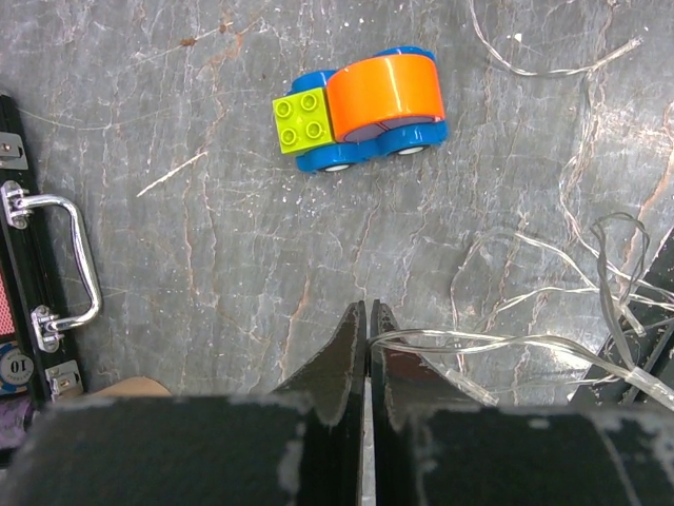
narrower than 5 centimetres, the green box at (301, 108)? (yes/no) Yes
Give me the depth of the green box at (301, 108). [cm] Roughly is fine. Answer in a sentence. Looking through the camera, the green box at (301, 108) is about 26 centimetres away.
